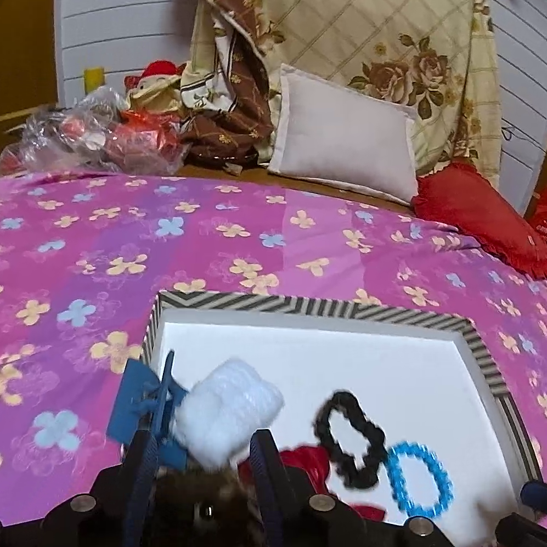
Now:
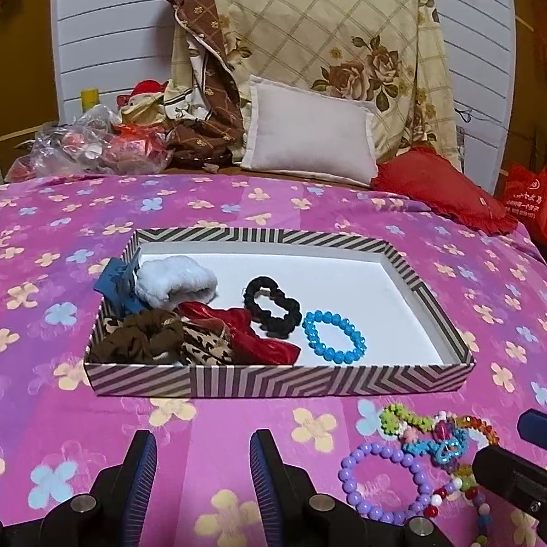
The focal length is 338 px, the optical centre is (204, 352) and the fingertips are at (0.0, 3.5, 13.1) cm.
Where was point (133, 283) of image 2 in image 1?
[167, 421]
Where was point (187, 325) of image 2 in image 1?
[251, 498]
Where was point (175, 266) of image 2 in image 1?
[230, 392]
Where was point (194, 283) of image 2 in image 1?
[259, 423]
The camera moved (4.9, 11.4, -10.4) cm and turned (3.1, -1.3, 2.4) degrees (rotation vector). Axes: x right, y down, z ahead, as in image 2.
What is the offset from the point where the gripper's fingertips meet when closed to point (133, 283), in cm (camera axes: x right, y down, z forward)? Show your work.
Match in image 1: (167, 421)
Lens distortion: small
With the camera's turn undone = (167, 421) rotated by (-3.1, 1.3, -2.4) degrees = (178, 441)
Parallax in y = 441 − 283 = 158 px
Pixels from centre = 441 − 352 = 89 px
Depth = (focal length × move down − pixels from centre × move ahead) / parallax = (338 × 11.4 − 89 × (-10.4)) / 158 = (3853.2 − (-925.6)) / 158 = 4778.8 / 158 = 30.2 cm
Right of the camera ≈ -6.6 cm
Down from the camera ≈ -6.4 cm
From the fingertips = (right, down, depth) − fingertips = (-6.6, -6.4, 30.2) − (0.0, 3.5, 13.1) = (-6.6, -9.9, 17.1) cm
Between the fingers? no
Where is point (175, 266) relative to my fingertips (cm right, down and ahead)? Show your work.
Match in image 1: (230, 392)
Lens distortion: small
With the camera's turn undone = (230, 392) rotated by (-3.1, 1.3, -2.4) degrees = (240, 409)
Parallax in y = 409 − 266 = 143 px
Pixels from centre = 409 − 352 = 57 px
Depth = (focal length × move down − pixels from centre × move ahead) / parallax = (338 × 11.4 − 57 × (-10.4)) / 143 = (3853.2 − (-592.8)) / 143 = 4446 / 143 = 31.1 cm
Right of the camera ≈ -2.7 cm
Down from the camera ≈ -8.1 cm
From the fingertips = (right, down, depth) − fingertips = (-2.7, -8.1, 31.1) − (0.0, 3.5, 13.1) = (-2.7, -11.6, 18.0) cm
Between the fingers? no
